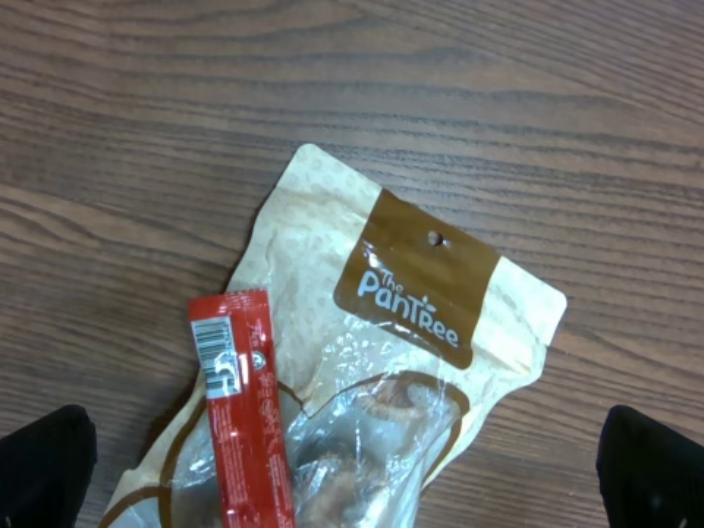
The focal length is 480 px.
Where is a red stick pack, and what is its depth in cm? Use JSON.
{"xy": [231, 320], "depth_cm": 19.9}
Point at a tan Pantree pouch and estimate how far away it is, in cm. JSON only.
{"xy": [417, 320], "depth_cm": 20.7}
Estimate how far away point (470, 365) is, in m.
0.211
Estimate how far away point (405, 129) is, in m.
0.230
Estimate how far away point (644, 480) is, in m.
0.077
